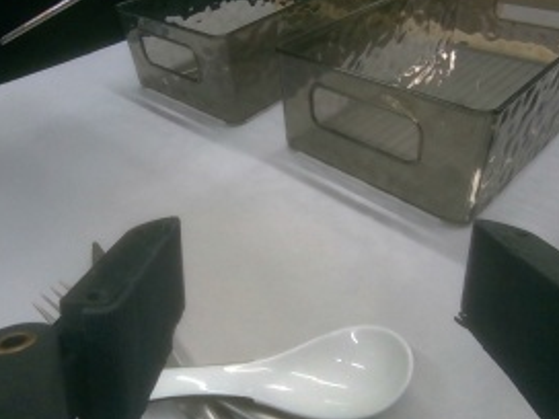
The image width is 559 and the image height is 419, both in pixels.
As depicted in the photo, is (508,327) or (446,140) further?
(446,140)

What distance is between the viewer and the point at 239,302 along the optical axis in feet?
0.777

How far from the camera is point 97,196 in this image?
32.1 centimetres

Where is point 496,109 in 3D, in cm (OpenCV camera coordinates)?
(10.5, -4.8, 21.5)

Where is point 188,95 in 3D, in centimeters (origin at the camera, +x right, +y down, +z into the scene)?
(-8.2, -10.2, 40.1)

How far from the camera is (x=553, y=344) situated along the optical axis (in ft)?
0.235

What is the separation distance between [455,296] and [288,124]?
0.563 ft

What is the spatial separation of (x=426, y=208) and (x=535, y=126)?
8.4 centimetres

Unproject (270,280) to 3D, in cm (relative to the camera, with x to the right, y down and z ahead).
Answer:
(-0.5, 3.9, 24.7)

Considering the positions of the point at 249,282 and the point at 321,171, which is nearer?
the point at 249,282

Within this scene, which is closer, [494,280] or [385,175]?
[494,280]

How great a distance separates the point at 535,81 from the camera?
0.236 meters

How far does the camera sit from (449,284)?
23.3 cm

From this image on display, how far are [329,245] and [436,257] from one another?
2.37 inches

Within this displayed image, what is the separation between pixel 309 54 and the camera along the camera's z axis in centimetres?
32.5

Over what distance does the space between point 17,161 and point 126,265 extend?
13.85 inches

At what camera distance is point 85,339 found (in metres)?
0.064

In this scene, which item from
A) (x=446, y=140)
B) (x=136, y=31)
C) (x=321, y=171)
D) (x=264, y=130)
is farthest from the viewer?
(x=136, y=31)

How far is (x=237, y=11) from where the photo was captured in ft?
1.691

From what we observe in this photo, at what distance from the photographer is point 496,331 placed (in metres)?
0.088

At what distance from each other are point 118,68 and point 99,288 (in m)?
0.481

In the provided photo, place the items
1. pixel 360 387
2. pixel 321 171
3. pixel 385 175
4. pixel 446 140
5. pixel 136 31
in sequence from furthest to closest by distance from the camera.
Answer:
pixel 136 31
pixel 321 171
pixel 385 175
pixel 446 140
pixel 360 387

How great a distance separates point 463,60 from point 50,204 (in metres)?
0.387
